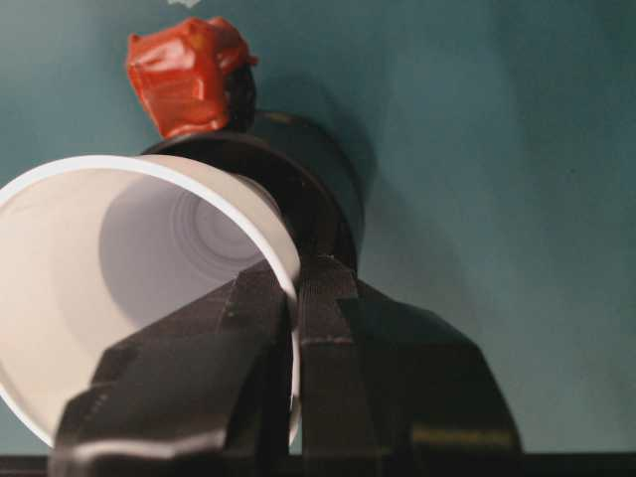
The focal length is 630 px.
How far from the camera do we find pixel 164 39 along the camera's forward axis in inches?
5.69

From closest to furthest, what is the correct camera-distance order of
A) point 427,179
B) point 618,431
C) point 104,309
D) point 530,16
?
point 104,309 < point 530,16 < point 427,179 < point 618,431

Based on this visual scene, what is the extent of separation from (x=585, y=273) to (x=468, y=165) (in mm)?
60

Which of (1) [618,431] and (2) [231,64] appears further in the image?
(1) [618,431]

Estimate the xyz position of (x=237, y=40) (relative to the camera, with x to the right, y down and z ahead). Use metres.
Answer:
(-0.025, -0.062, 0.167)

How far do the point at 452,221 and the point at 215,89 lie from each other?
10.5 cm

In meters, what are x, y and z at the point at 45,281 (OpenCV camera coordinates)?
(-0.063, 0.003, 0.136)

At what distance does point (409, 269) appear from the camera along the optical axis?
0.753 feet

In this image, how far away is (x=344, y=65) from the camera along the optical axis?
205mm

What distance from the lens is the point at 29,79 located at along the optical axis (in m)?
0.215

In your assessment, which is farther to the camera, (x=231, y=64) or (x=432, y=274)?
(x=432, y=274)

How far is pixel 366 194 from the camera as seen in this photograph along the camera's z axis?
0.220 metres

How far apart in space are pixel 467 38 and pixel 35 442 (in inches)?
9.50

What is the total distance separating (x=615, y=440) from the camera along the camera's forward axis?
0.818 ft

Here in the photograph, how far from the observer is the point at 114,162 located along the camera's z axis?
10.2 centimetres

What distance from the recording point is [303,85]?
20.9cm

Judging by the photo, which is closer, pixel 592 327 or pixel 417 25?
pixel 417 25

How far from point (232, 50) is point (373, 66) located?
0.060 metres

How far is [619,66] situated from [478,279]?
0.280 ft

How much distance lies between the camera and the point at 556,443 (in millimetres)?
252

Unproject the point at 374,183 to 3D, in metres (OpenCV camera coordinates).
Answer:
(0.015, -0.030, 0.219)

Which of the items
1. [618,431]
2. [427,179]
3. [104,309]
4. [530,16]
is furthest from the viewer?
[618,431]

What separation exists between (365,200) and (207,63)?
90 mm
